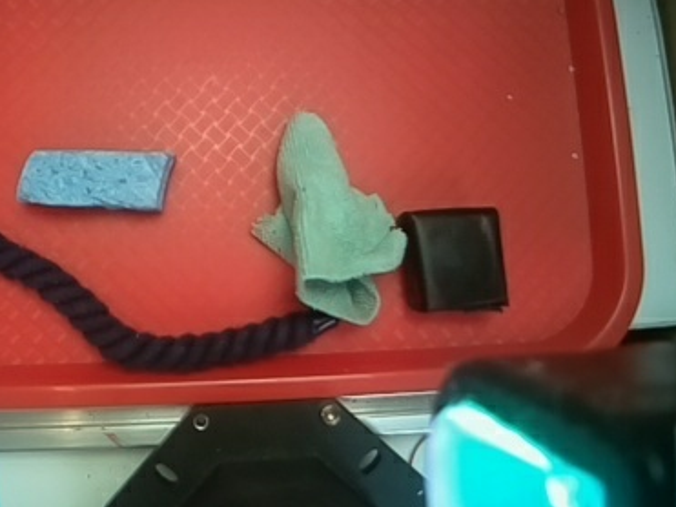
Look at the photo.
Query: Is it point column 263, row 93 or point column 662, row 143 that's farther from the camera?
Result: Point column 662, row 143, I'd say.
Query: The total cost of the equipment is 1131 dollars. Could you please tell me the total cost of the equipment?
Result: 1131 dollars
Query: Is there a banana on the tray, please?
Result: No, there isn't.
Query: Can you tell how far point column 296, row 258 is from the camera (millimeters)?
Result: About 296 mm from the camera.
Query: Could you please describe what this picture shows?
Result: A red tray holds a blue sponge, a crumpled green glove-like cloth item, a dark twisted rope and a black block-like object, with parts of a gripper visible at the bottom edge.
Query: What's the z-distance of the tray @ column 212, row 385 from the camera (millimeters)?
Result: It's 281 mm away.
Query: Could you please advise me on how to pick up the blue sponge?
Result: Pinch it gently by its sides.
